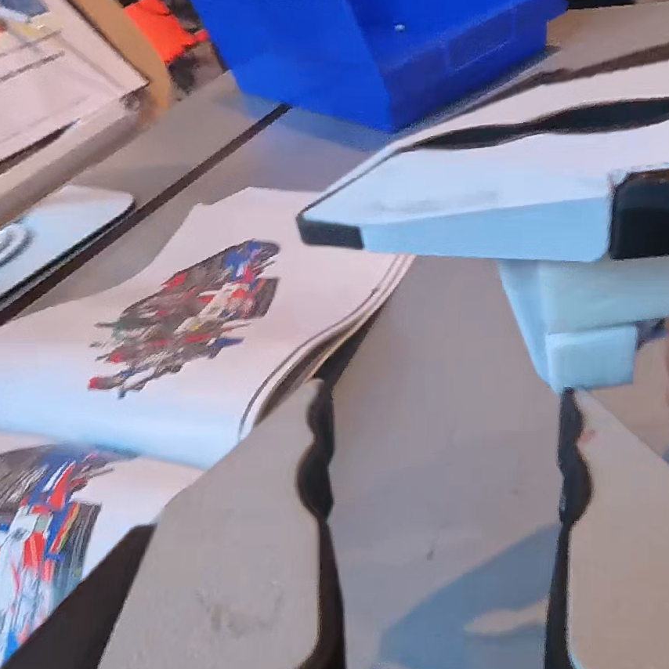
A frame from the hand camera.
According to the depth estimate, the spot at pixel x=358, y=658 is 199mm from the camera.
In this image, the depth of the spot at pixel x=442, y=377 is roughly 299mm.
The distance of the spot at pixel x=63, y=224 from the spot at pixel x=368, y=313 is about 340mm.
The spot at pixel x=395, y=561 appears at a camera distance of 226mm.
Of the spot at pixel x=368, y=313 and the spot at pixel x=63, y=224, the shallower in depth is the spot at pixel x=368, y=313.
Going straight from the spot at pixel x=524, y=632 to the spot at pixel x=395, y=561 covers 57mm.
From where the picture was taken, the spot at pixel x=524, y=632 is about 186mm away.
